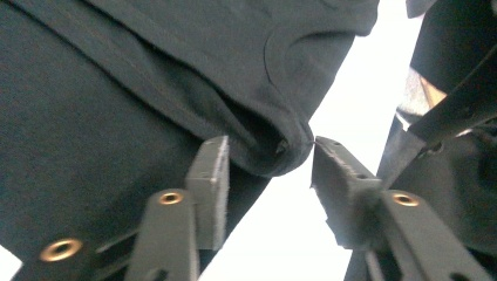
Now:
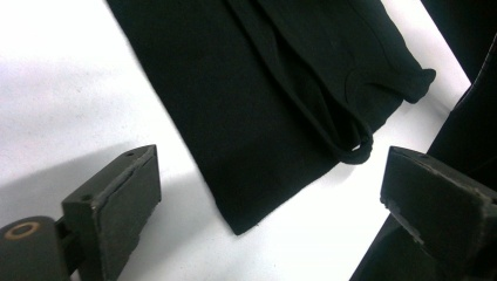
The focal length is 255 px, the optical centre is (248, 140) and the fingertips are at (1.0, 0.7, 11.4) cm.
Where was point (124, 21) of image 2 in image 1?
out of view
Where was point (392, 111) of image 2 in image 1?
[342, 58]
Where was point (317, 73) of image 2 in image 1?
[203, 70]
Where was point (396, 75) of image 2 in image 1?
[334, 13]
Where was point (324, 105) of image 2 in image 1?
[226, 111]
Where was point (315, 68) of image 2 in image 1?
[200, 64]
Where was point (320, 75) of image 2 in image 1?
[209, 72]
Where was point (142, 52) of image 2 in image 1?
out of view
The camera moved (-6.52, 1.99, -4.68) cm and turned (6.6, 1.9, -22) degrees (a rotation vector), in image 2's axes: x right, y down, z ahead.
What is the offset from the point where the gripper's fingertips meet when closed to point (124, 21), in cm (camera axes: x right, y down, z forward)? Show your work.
In image 1: out of view, so can't triangulate
Estimated depth ≈ 13.4 cm
Right of the camera = (x - centre x) · depth / focal length = (124 - 248) · 13.4 / 255 = -6.5 cm
Down from the camera = (y - centre y) · depth / focal length = (21 - 140) · 13.4 / 255 = -6.3 cm
Offset = (right, down, depth) - fingertips = (-6.5, -6.3, 13.4) - (1.0, 0.7, 11.4) = (-7.5, -7.0, 2.0) cm
Between the fingers? no
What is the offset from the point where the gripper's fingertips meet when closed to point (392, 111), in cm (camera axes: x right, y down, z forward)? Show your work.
In image 1: (342, 58)
Lens distortion: small
Corrected for the turn = (342, 58) rotated by (-6.6, -1.9, 22) degrees = (348, 127)
Shift in x = 348 - 392 = -44 px
Pixels from centre = 348 - 248 = 100 px
Depth = (focal length · move right - pixels from centre · move ahead) / shift = (255 · (-6.52) - 100 · (-4.68)) / (-44) = (-1662.6 - (-468)) / (-44) = -1194.6 / (-44) = 27.1 cm
Right of the camera = (x - centre x) · depth / focal length = (392 - 248) · 27.1 / 255 = 15.3 cm
Down from the camera = (y - centre y) · depth / focal length = (111 - 140) · 27.1 / 255 = -3.1 cm
Offset = (right, down, depth) - fingertips = (15.3, -3.1, 27.1) - (1.0, 0.7, 11.4) = (14.3, -3.8, 15.7) cm
Between the fingers? no
